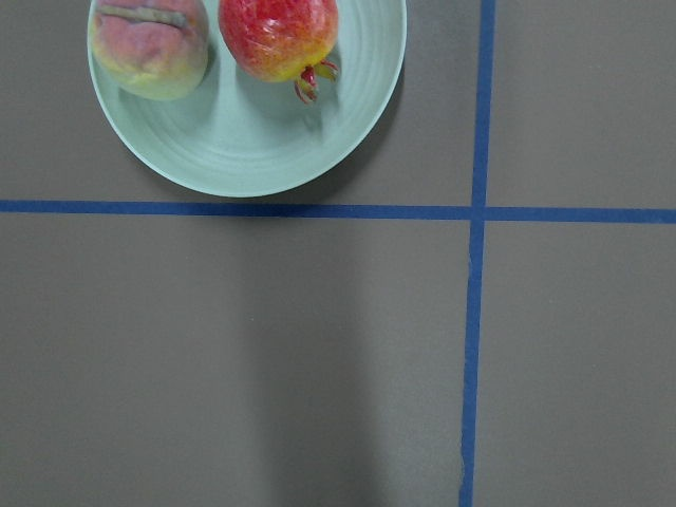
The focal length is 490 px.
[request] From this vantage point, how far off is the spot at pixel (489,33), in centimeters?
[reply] I'd estimate 34.8 cm.
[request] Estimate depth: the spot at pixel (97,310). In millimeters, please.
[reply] Somewhere near 395 mm.
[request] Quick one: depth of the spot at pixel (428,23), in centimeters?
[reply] It's 35.2 cm away.
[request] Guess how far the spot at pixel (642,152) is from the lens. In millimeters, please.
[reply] 341 mm from the camera.
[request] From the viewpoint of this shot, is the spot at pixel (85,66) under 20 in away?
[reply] yes
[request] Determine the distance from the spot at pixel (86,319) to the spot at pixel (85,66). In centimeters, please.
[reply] Best guess: 20.3 cm.
